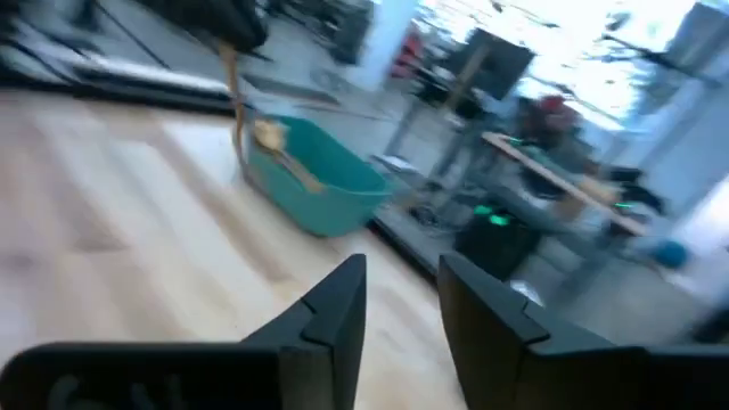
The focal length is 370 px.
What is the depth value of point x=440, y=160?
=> 132.2 inches
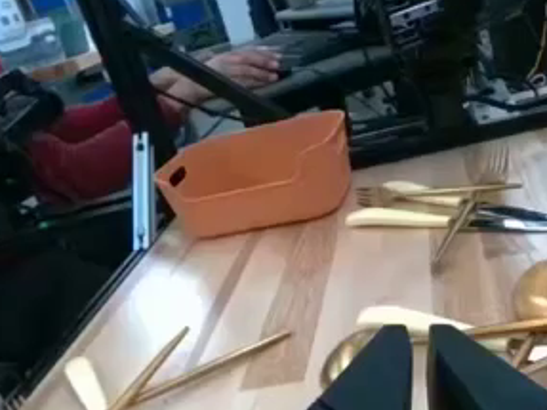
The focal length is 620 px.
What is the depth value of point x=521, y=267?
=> 17.2 inches
